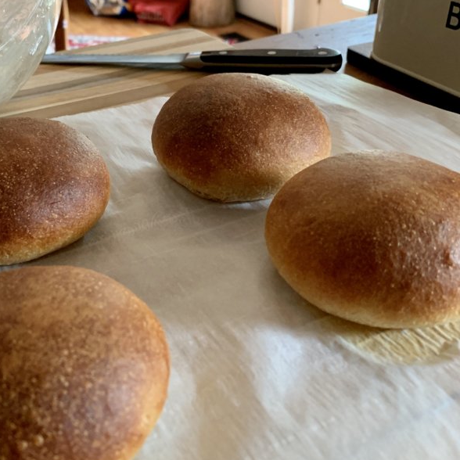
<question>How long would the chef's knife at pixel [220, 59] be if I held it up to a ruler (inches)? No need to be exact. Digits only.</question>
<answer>12</answer>
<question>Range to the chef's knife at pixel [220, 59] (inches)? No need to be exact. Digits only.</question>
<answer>34</answer>
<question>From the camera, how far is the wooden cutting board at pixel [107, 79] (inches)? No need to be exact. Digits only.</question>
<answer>35</answer>
